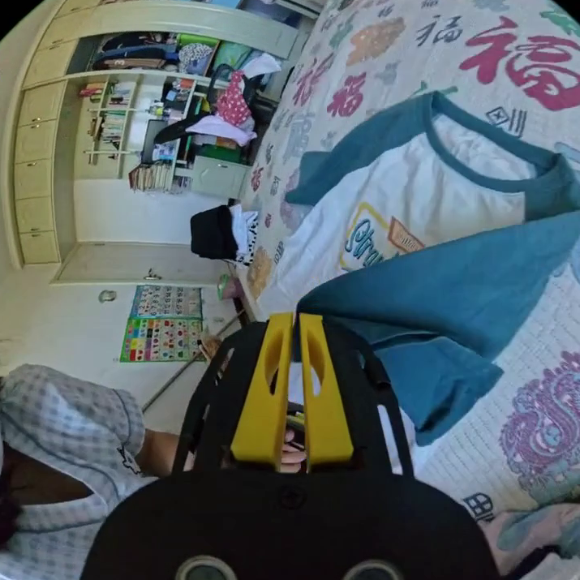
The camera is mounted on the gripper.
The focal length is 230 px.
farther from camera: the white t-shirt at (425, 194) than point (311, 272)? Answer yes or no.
No
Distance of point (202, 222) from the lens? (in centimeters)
~71.0 cm
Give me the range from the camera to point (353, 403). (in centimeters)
~6.7 cm
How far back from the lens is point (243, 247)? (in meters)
~0.705 m
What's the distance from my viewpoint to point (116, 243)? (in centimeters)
~229.4 cm
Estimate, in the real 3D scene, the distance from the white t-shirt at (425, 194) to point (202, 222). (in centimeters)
~66.3 cm
